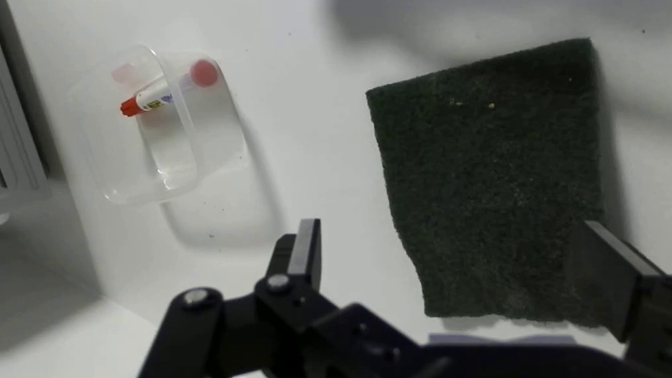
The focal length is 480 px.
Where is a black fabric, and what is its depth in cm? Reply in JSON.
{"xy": [492, 168], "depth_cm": 24.5}
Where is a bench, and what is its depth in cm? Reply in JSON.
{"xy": [282, 36], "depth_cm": 31.6}
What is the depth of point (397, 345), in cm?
8.8
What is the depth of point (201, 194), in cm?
43.4
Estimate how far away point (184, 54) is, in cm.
36.3
